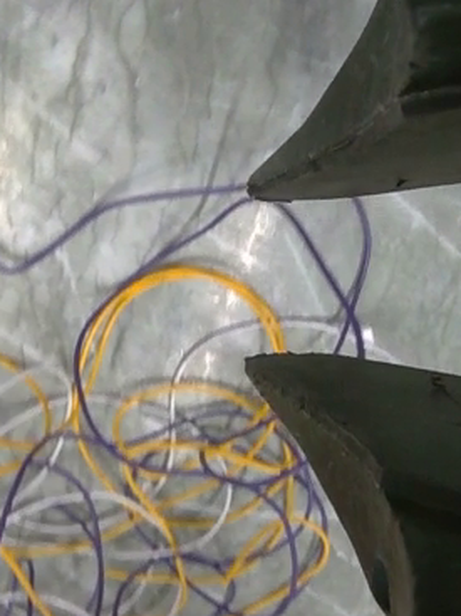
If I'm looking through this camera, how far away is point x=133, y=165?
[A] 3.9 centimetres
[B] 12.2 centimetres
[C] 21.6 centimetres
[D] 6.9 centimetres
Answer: [C]
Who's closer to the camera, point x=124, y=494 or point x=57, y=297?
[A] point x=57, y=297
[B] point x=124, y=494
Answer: [A]
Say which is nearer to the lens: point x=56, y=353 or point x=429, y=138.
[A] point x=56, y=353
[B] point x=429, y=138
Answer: [B]
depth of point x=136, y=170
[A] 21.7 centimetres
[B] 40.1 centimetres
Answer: [A]
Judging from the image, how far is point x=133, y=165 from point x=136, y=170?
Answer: 0.2 centimetres
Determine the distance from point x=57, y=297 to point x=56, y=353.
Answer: 2.3 centimetres
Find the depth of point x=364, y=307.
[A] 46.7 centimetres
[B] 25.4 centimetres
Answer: [B]
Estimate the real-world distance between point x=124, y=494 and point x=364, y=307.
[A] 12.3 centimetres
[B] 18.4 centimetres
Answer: [A]
